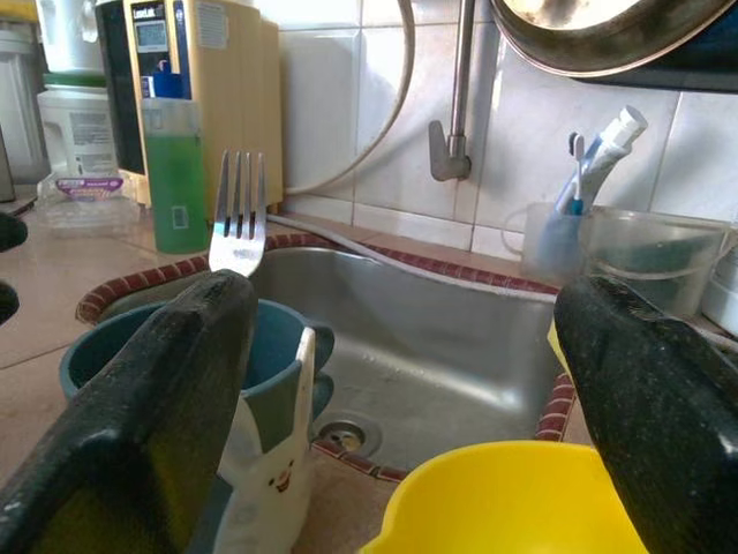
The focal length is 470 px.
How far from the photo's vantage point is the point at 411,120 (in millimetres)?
626

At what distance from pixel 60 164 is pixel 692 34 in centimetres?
88.0

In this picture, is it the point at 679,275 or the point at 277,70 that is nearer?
the point at 679,275

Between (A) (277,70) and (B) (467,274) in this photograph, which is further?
(A) (277,70)

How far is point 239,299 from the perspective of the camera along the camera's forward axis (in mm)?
90

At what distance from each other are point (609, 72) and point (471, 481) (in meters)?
0.440

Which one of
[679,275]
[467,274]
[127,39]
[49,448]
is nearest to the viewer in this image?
[49,448]

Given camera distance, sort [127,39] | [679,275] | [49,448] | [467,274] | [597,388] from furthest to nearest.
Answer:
[127,39]
[467,274]
[679,275]
[597,388]
[49,448]

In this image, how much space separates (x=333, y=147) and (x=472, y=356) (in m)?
0.369

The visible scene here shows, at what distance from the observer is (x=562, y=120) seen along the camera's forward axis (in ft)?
1.732

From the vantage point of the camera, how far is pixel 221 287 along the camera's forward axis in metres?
0.088

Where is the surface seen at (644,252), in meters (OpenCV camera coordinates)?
(0.244, -0.013, 0.411)

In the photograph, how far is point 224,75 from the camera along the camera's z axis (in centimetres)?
59.1

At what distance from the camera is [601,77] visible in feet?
1.578

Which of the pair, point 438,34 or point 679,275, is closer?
point 679,275

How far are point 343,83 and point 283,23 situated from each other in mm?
142

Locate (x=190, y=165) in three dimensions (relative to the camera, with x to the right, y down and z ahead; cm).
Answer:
(-20.6, -11.5, 52.6)

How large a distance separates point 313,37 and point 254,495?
670mm

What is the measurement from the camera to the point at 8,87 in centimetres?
84.6

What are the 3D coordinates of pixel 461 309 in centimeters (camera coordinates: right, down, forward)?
(10.7, 5.1, 54.5)

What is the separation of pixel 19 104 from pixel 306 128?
1.889ft

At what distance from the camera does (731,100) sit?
1.465 feet

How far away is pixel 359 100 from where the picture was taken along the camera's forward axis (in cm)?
66.0
